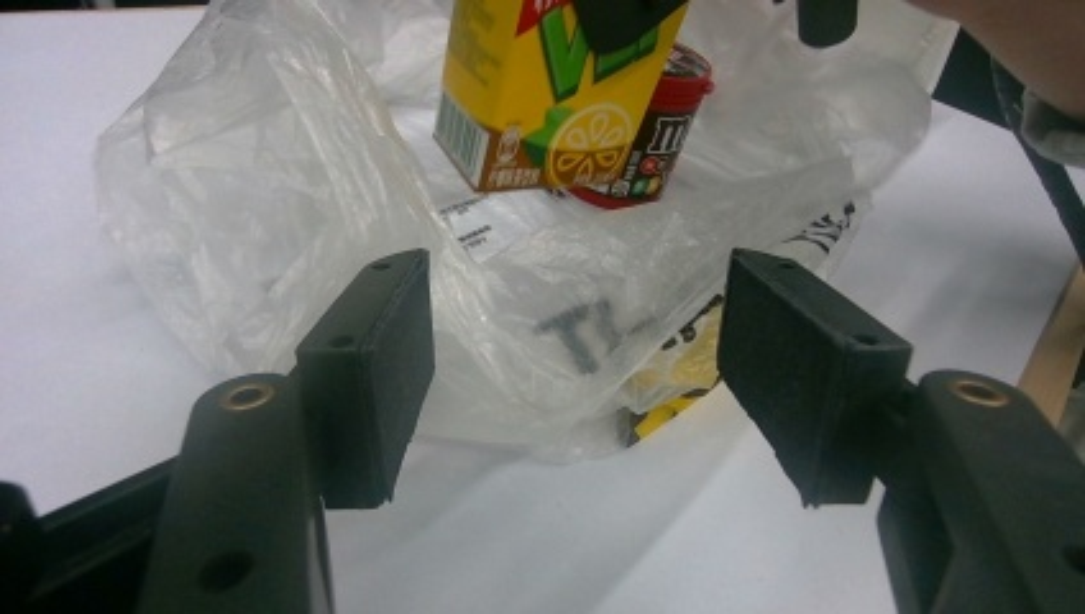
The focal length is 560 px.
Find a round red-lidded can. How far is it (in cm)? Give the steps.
Pixel: (684, 85)
Edge pixels: (606, 205), (708, 65)
Apparent span = sqrt((708 - 606)**2 + (205 - 65)**2) = 173 px
Actual span ~ 8.3 cm
Depth = focal length * actual span / apparent span = 560 * 8.3 / 173 = 26.9 cm
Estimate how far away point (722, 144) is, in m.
0.315
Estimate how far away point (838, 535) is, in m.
0.188
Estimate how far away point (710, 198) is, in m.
0.196
